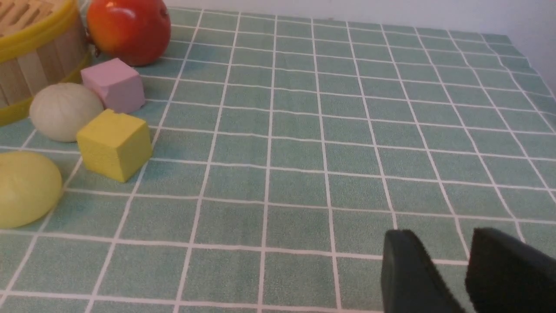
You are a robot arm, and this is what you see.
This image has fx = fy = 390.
[INFO] 3D dist the surface at (482, 236) to the surface at (213, 179) (cm): 24.2
[INFO] the surface at (437, 90) depth from viewpoint (cm): 45.9
[INFO] the surface at (134, 278) camera distance (cm): 25.3
[INFO] the surface at (213, 179) distance from lens (cm): 32.1
[INFO] the surface at (423, 79) observed depth (cm): 47.3
